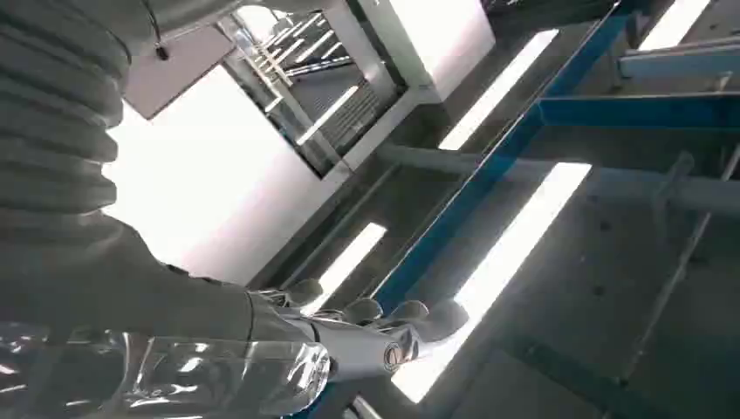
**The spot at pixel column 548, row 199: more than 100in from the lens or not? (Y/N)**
N.

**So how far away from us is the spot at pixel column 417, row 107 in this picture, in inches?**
Looks like 153.9in.

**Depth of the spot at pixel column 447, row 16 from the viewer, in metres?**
It's 3.482m away.

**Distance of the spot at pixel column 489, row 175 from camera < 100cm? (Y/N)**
N.

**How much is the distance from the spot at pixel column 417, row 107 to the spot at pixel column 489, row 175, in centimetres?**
181.7cm or so.

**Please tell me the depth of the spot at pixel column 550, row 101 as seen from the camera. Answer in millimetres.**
It's 2370mm away.

